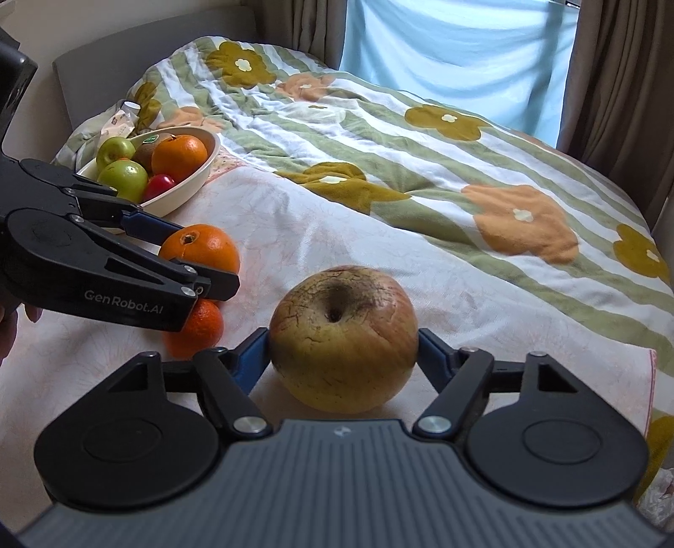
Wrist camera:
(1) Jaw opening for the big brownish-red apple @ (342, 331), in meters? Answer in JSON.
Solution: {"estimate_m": 0.059}
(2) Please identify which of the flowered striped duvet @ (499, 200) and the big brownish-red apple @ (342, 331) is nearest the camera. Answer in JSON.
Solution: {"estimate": "big brownish-red apple"}
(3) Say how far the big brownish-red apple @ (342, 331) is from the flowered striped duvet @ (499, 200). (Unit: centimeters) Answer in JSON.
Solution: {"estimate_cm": 63.9}
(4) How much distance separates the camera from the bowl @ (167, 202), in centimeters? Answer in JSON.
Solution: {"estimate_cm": 24.3}
